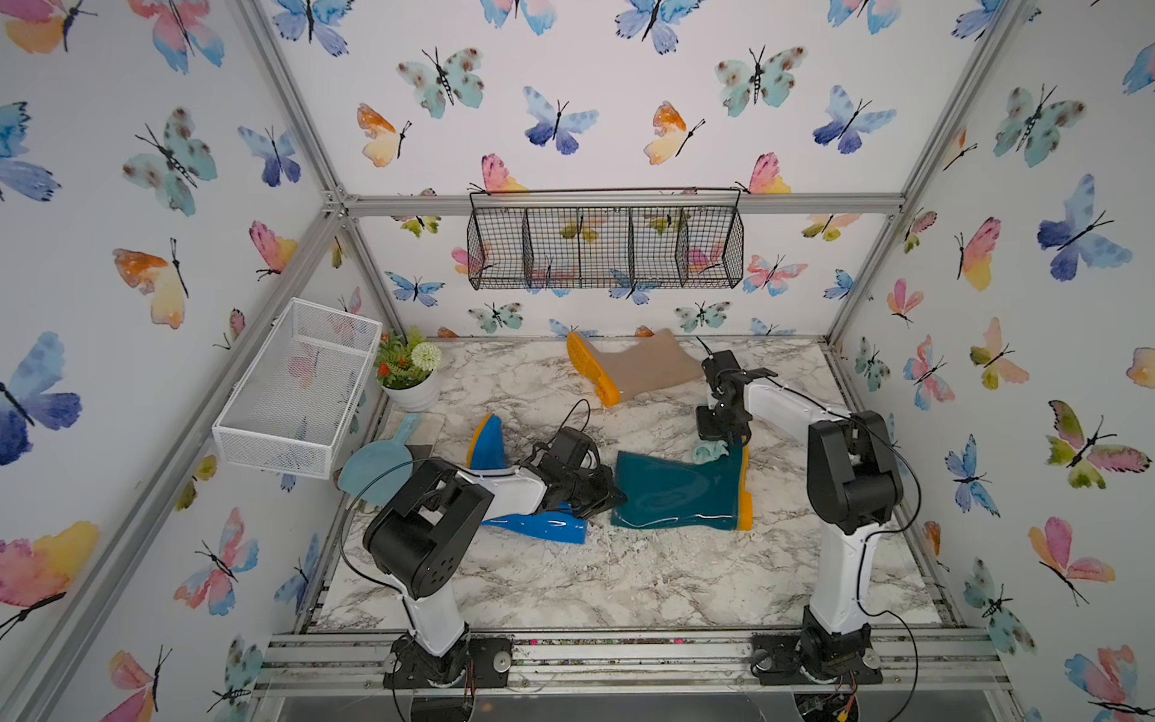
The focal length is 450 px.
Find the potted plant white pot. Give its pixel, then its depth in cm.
(420, 394), 102.0 cm
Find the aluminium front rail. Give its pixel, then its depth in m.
(308, 663), 0.763 m
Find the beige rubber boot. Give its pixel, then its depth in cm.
(616, 378), 107.1 cm
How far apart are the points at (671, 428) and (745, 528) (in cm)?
27.0
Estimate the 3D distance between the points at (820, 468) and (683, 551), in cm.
40.4
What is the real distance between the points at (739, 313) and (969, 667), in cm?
83.1
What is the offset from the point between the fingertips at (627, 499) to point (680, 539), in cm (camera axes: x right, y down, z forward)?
10.4, 7.3, -1.8
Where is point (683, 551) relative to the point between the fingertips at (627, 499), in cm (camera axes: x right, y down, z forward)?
10.7, 9.2, -3.2
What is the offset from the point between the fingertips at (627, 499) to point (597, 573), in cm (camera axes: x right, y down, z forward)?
-5.9, 12.4, -5.9
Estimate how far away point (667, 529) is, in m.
0.896
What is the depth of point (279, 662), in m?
0.763
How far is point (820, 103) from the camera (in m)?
0.829
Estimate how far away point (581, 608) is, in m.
0.812
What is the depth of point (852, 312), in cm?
117.4
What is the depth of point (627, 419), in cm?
107.3
